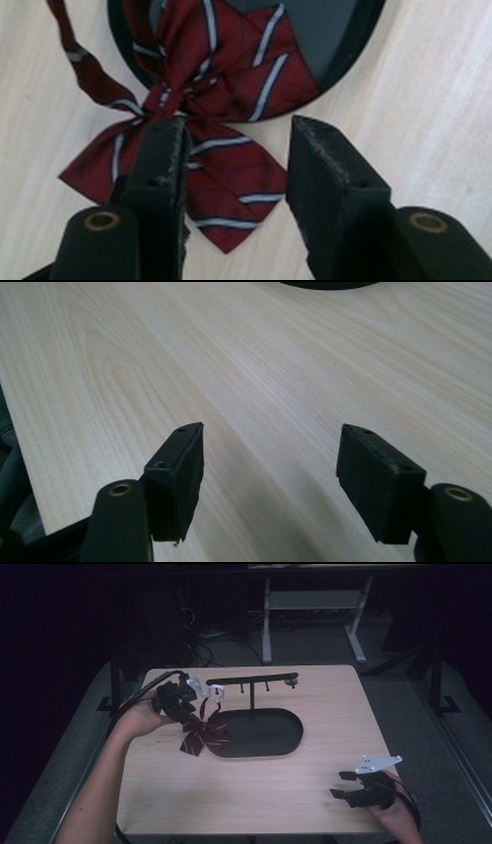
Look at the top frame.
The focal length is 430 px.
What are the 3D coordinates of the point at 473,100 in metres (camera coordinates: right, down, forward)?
(0.126, -0.023, 0.254)

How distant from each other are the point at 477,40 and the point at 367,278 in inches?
8.56

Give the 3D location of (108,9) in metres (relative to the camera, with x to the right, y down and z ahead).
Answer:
(-0.084, -0.080, 0.252)

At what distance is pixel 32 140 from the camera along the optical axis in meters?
0.282

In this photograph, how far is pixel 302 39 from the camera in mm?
260

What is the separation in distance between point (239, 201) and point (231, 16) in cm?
10.7

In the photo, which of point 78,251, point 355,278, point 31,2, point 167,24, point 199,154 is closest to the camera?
point 78,251

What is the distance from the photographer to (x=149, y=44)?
207 millimetres

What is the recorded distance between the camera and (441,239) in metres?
0.069

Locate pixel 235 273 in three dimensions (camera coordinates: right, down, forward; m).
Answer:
(-0.008, 0.082, 0.271)

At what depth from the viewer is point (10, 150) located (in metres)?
0.284

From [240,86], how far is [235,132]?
0.027 m

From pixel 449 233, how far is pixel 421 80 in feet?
0.669

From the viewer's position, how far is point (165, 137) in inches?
3.66

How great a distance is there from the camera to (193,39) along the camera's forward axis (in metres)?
0.224

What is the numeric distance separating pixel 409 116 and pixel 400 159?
1.01 inches

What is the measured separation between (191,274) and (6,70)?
188 millimetres

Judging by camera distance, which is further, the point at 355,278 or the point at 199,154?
the point at 199,154

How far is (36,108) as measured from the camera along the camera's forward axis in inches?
11.06

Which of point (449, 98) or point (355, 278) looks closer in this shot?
point (355, 278)

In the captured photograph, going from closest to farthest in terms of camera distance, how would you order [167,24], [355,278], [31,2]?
1. [355,278]
2. [167,24]
3. [31,2]

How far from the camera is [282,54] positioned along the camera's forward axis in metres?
0.252

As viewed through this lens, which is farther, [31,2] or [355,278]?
[31,2]
